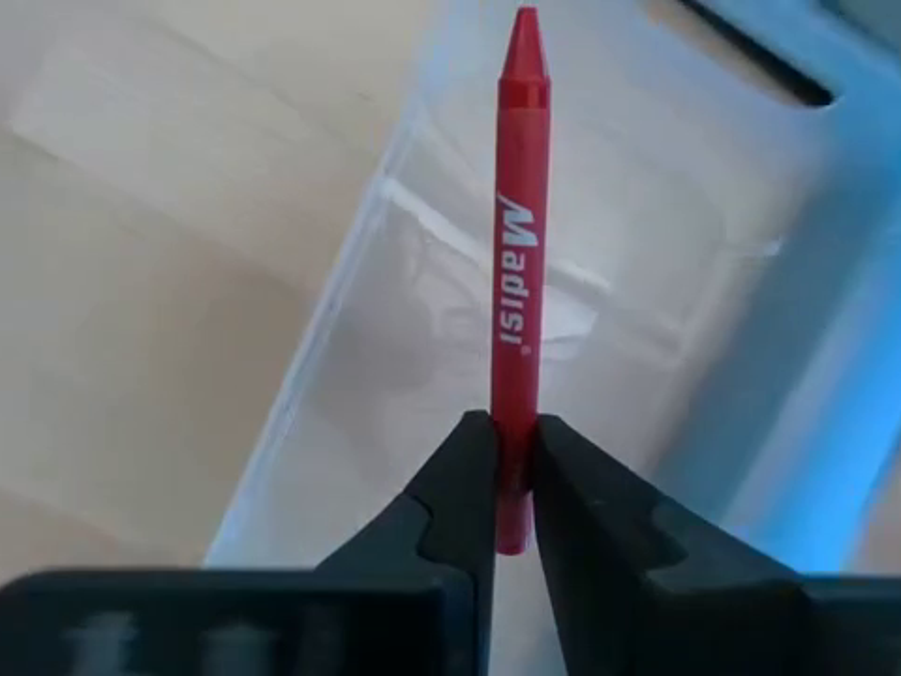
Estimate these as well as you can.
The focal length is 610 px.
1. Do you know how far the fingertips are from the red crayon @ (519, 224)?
4.0cm
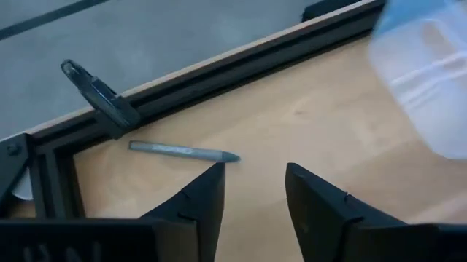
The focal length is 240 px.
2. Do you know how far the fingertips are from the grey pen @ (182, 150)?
9.6cm
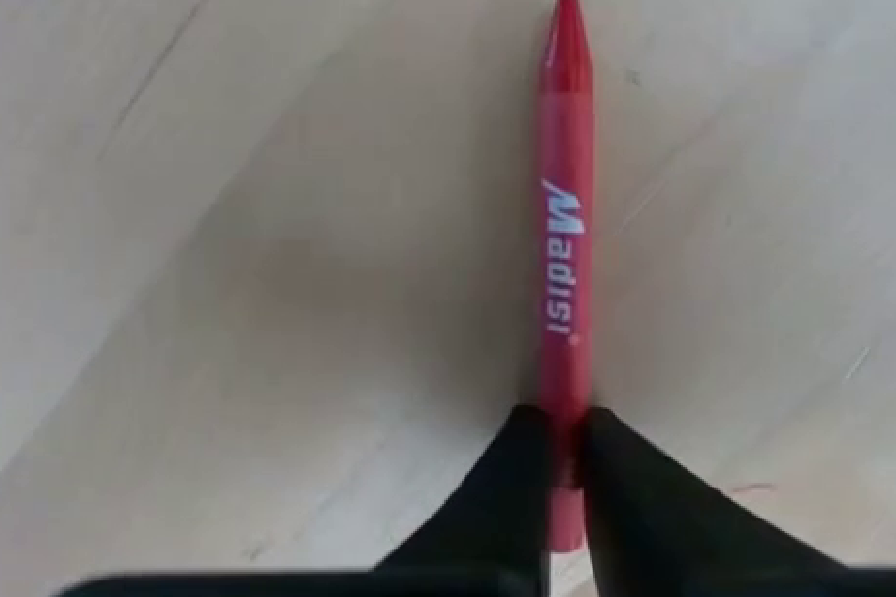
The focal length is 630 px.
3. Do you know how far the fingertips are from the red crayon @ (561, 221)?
4.0cm
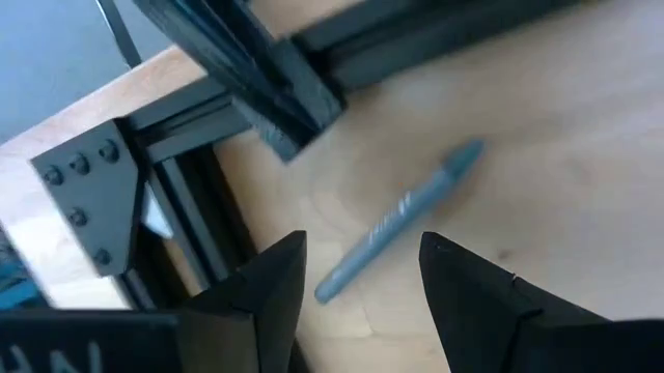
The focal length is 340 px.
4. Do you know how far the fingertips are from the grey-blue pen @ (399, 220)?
1.9cm
